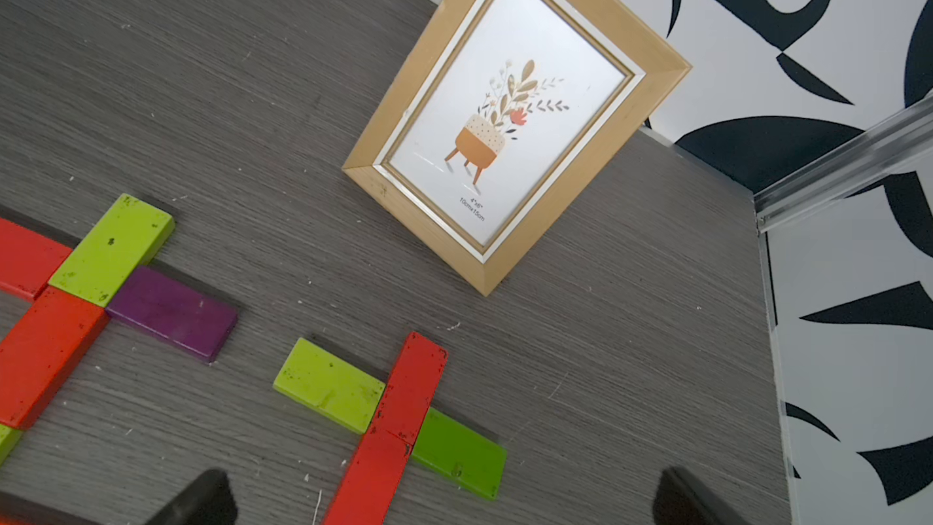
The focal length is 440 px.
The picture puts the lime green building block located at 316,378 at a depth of 258 mm.
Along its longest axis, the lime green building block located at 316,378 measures 59 mm.
